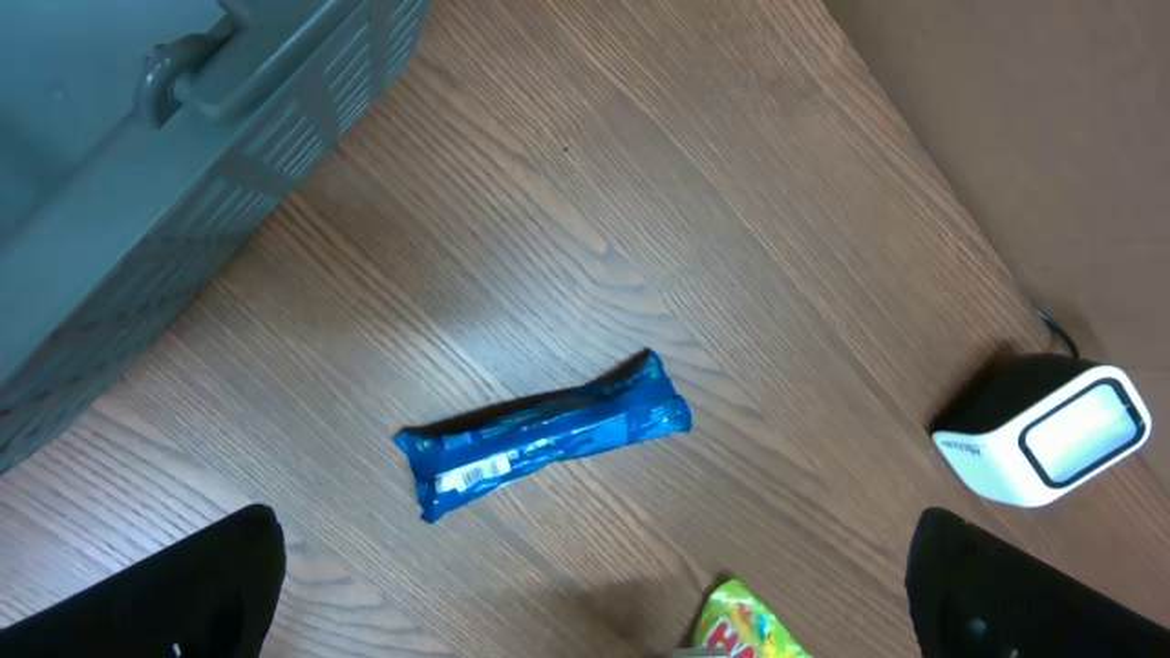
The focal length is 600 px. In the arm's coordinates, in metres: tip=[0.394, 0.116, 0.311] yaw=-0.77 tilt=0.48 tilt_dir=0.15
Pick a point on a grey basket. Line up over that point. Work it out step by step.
Grey basket: pixel (123, 225)
Spot straight below the gripper: (445, 341)
Error right in the picture ≈ -0.100 m
Error up in the picture ≈ 0.055 m
Picture right, in the arm's axes = (cos(yaw), sin(yaw)) = (cos(-0.77), sin(-0.77)) = (0.718, -0.696)
Picture up, in the arm's axes = (-sin(yaw), cos(yaw)) = (0.696, 0.718)
Move = error right × picture right + error up × picture up = -0.100 × (0.718, -0.696) + 0.055 × (0.696, 0.718) = (-0.034, 0.109) m
Target = tip + move = (0.394, 0.116) + (-0.034, 0.109) = (0.360, 0.225) m
Distance to move = √((-0.034)² + 0.109²) = 0.114 m
Lined up already (within 0.02 m)? 0.114 ≥ 0.02, so no
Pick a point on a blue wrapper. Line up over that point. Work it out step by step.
Blue wrapper: pixel (624, 410)
Spot straight below the gripper: (445, 341)
Error right in the picture ≈ 0.115 m
Error up in the picture ≈ -0.046 m
Picture right, in the arm's axes = (cos(yaw), sin(yaw)) = (cos(-0.77), sin(-0.77)) = (0.718, -0.696)
Picture up, in the arm's axes = (-sin(yaw), cos(yaw)) = (0.696, 0.718)
Move = error right × picture right + error up × picture up = 0.115 × (0.718, -0.696) + (-0.046) × (0.696, 0.718) = (0.051, -0.113) m
Target = tip + move = (0.394, 0.116) + (0.051, -0.113) = (0.445, 0.003) m
Distance to move = √(0.051² + (-0.113)²) = 0.124 m
Lined up already (within 0.02 m)? 0.124 ≥ 0.02, so no
